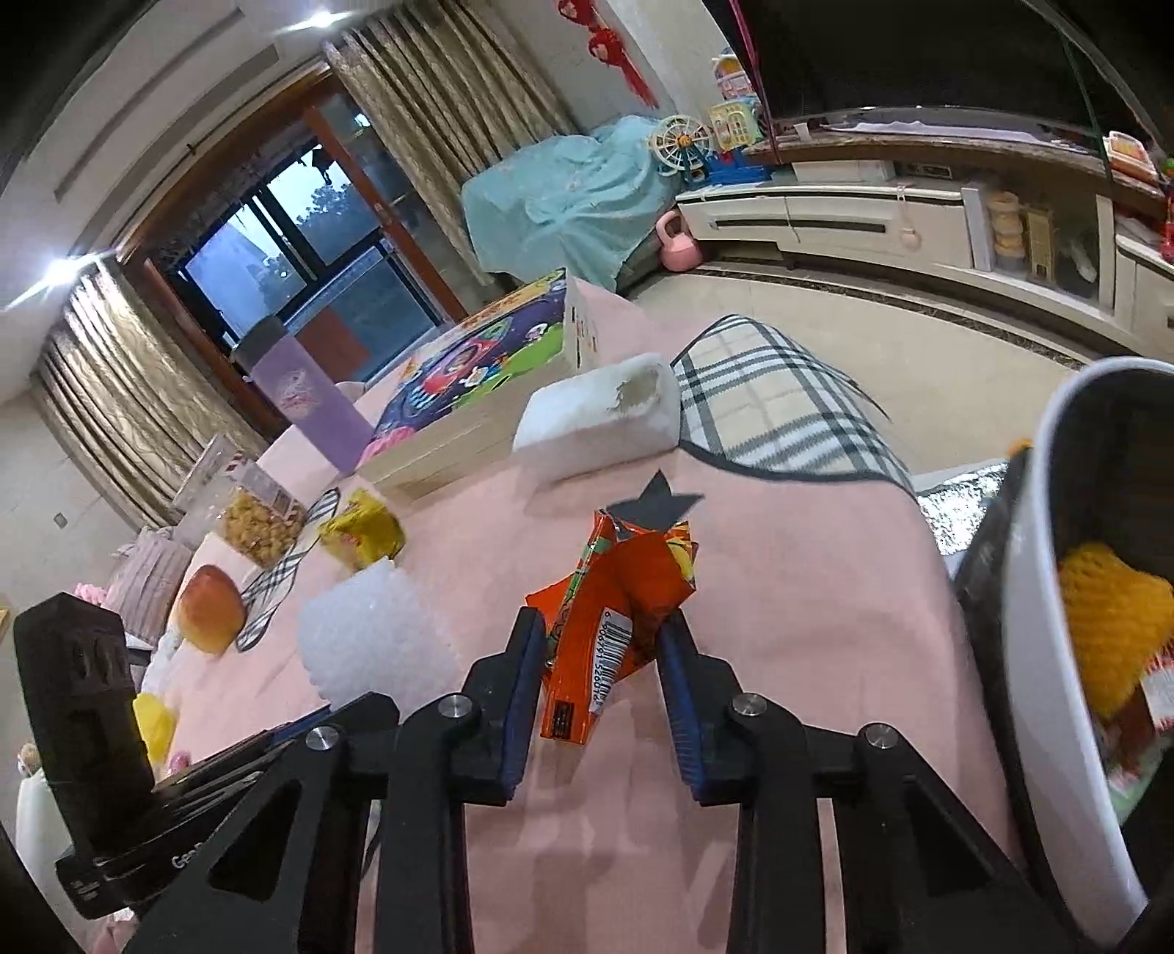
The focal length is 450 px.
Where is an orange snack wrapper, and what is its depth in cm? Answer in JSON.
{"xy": [605, 614], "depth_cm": 10.7}
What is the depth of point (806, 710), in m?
0.11
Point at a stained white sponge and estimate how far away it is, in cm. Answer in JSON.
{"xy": [368, 634], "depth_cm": 15.7}
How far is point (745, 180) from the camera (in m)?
1.21
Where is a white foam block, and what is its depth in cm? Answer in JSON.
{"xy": [609, 415], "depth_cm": 19.9}
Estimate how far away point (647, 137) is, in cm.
134.9
